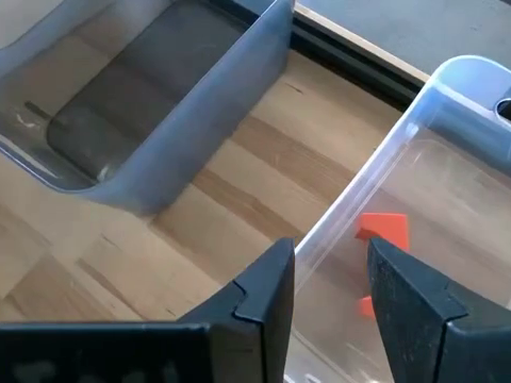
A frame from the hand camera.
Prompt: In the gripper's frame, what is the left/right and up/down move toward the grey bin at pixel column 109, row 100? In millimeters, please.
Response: 163mm left, then 29mm up.

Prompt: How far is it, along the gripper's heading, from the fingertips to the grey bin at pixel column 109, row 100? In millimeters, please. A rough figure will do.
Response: 185mm.

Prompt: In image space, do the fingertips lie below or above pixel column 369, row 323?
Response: Above.

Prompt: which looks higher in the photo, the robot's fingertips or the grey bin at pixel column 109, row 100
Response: The grey bin at pixel column 109, row 100.

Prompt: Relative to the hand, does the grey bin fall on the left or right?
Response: Left.

